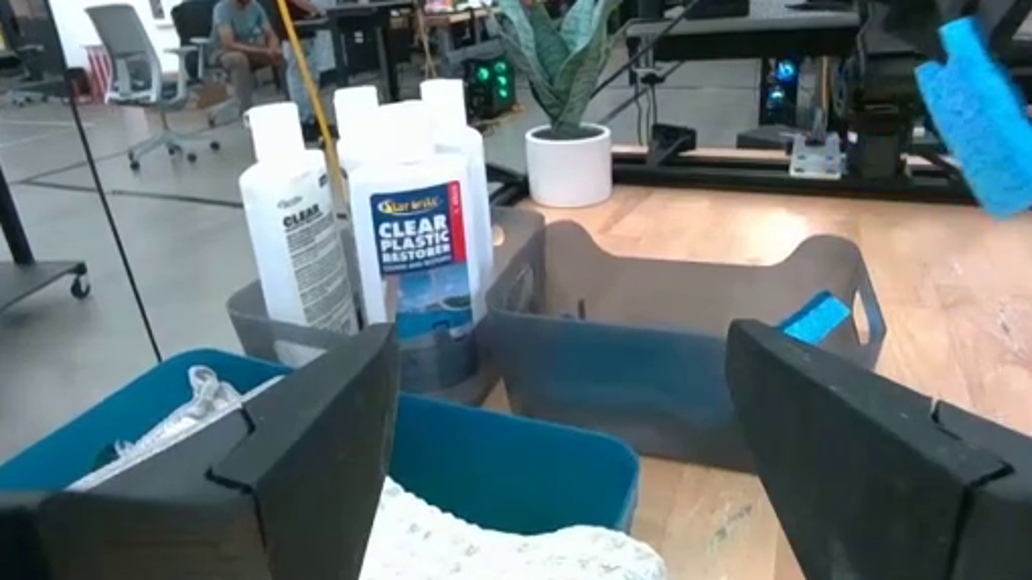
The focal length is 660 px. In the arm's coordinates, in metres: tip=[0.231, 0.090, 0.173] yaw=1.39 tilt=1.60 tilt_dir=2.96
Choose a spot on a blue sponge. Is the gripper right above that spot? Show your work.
Blue sponge: at (1012, 171)
Going straight down, the gripper lands: below the image
Gap right in the image ~ 0.257 m
Gap up in the image ~ 0.236 m
Image right, in the arm's axes = (cos(yaw), sin(yaw)) = (cos(1.39), sin(1.39)) = (0.180, 0.984)
Image up, in the arm's axes = (-sin(yaw), cos(yaw)) = (-0.984, 0.180)
Move = gap right * image right + gap up * image up = 0.257 * (0.180, 0.984) + 0.236 * (-0.984, 0.180) = (-0.186, 0.295) m
Target = tip + move = (0.231, 0.090) + (-0.186, 0.295) = (0.045, 0.385) m
Distance to move = sqrt((-0.186)**2 + 0.295**2) = 0.349 m
Lined up (within 0.02 m)? 0.349 >= 0.02, so no
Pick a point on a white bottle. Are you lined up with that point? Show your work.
White bottle: at (286, 199)
Going straight down, the gripper lands: below the image
Gap right in the image ~ -0.129 m
Gap up in the image ~ 0.247 m
Image right, in the arm's axes = (cos(yaw), sin(yaw)) = (cos(1.39), sin(1.39)) = (0.180, 0.984)
Image up, in the arm's axes = (-sin(yaw), cos(yaw)) = (-0.984, 0.180)
Move = gap right * image right + gap up * image up = -0.129 * (0.180, 0.984) + 0.247 * (-0.984, 0.180) = (-0.266, -0.082) m
Target = tip + move = (0.231, 0.090) + (-0.266, -0.082) = (-0.035, 0.008) m
Distance to move = sqrt((-0.266)**2 + (-0.082)**2) = 0.278 m
Lined up (within 0.02 m)? 0.278 >= 0.02, so no
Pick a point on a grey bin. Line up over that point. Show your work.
Grey bin: at (607, 301)
Going straight down, the gripper lands: below the image
Gap right in the image ~ 0.053 m
Gap up in the image ~ 0.320 m
Image right, in the arm's axes = (cos(yaw), sin(yaw)) = (cos(1.39), sin(1.39)) = (0.180, 0.984)
Image up, in the arm's axes = (-sin(yaw), cos(yaw)) = (-0.984, 0.180)
Move = gap right * image right + gap up * image up = 0.053 * (0.180, 0.984) + 0.320 * (-0.984, 0.180) = (-0.305, 0.110) m
Target = tip + move = (0.231, 0.090) + (-0.305, 0.110) = (-0.074, 0.200) m
Distance to move = sqrt((-0.305)**2 + 0.110**2) = 0.324 m
Lined up before the move (within 0.02 m)? 0.324 >= 0.02, so no
